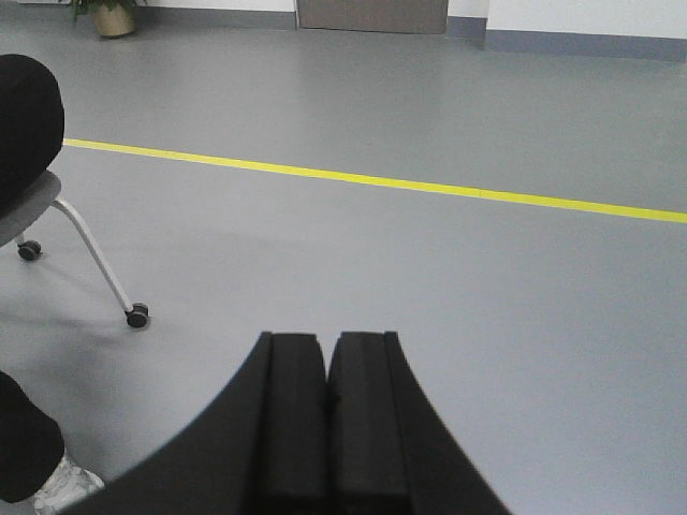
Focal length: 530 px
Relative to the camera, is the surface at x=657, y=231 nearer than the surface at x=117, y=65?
yes
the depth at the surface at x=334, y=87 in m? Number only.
2.59
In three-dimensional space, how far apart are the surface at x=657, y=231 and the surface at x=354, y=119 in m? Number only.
1.22
